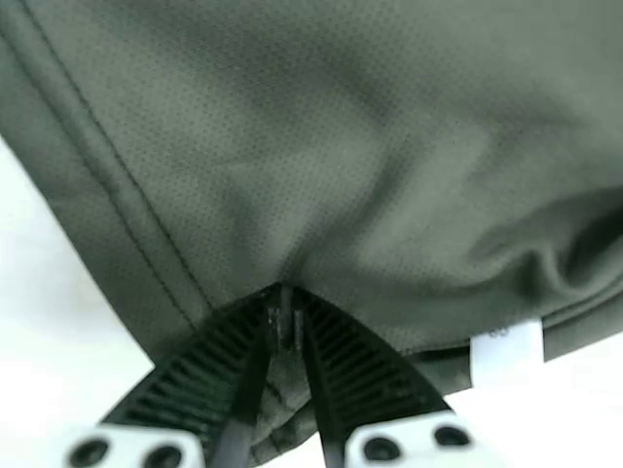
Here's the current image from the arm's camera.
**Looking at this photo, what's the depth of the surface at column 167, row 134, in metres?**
Roughly 0.098m.

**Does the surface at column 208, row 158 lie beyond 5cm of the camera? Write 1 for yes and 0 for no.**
1

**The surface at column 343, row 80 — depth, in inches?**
About 3.8in.

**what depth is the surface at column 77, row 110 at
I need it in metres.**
Estimated at 0.096m.

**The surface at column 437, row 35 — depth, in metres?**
About 0.092m from the camera.

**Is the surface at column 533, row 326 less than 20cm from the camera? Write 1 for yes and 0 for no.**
1

